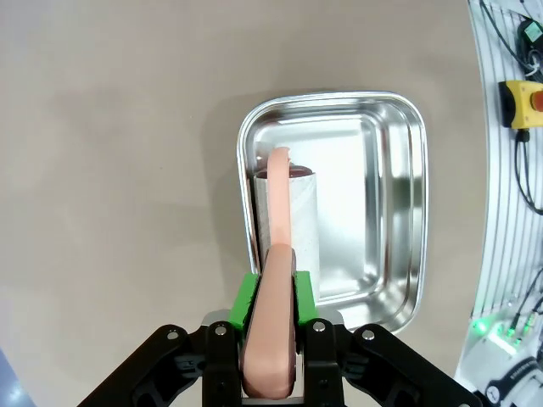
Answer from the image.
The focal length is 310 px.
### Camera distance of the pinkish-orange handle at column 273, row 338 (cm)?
10.1 centimeters.

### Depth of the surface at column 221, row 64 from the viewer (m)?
0.217 meters.

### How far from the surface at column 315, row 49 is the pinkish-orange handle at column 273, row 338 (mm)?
211 millimeters.

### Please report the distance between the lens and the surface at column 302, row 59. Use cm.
22.1 centimeters.

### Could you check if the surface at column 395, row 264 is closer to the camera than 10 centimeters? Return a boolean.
False

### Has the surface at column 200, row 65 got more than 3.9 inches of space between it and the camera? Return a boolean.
True

